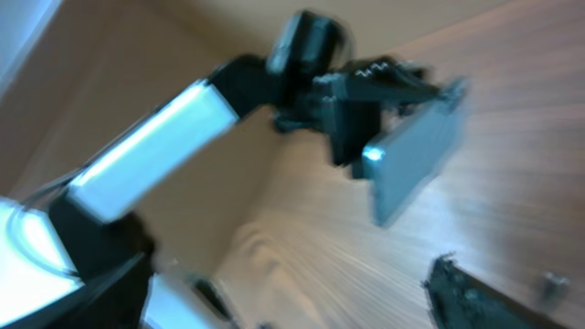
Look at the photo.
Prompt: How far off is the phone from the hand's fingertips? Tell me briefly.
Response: Approximately 5.8 inches.

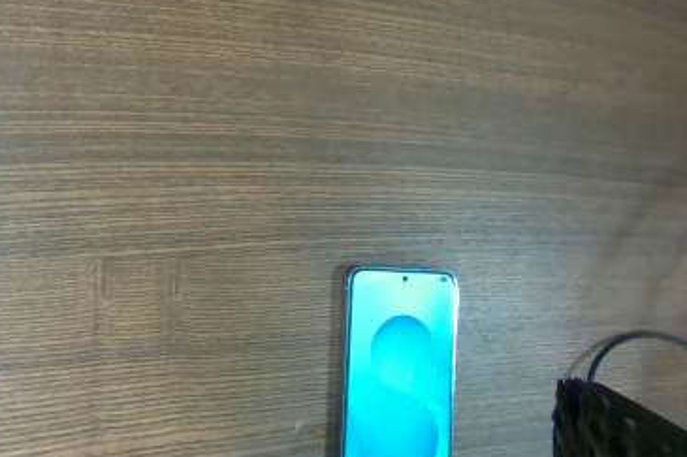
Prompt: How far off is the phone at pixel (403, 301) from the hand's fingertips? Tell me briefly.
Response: Approximately 10.3 inches.

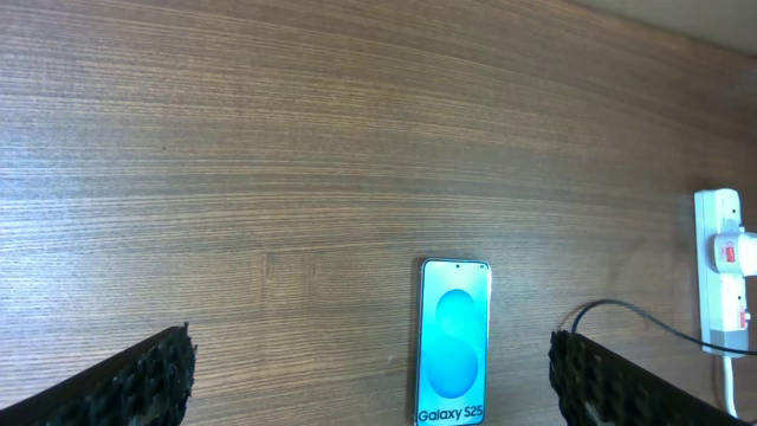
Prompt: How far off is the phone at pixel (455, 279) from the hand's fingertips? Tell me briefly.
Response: Approximately 10.2 inches.

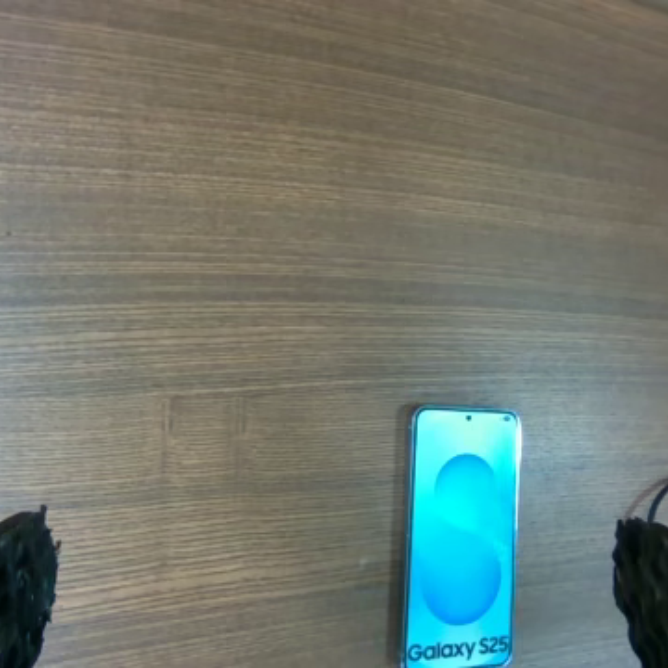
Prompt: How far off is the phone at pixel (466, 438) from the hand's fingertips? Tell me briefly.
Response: Approximately 10.2 inches.

